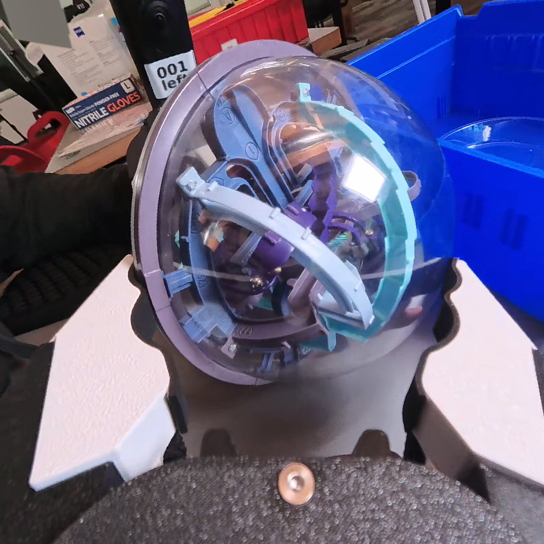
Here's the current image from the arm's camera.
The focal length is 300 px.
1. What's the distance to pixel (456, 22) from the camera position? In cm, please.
Around 30.5 cm
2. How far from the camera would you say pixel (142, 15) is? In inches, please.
Around 8.1 in
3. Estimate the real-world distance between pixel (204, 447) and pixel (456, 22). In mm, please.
Around 458 mm
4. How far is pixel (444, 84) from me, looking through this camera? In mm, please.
Around 338 mm
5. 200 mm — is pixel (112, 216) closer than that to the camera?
No
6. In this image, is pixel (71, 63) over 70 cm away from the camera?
Yes
